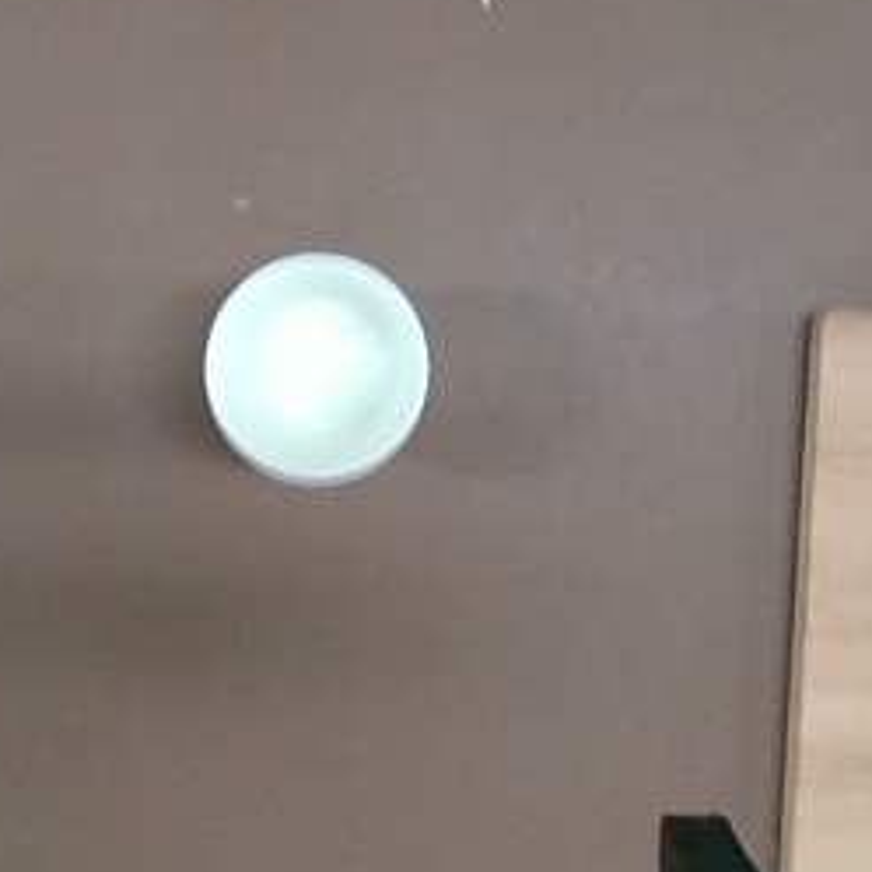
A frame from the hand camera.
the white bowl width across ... 7.5 centimeters
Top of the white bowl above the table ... 7.4 centimeters
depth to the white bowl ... 48.9 centimeters
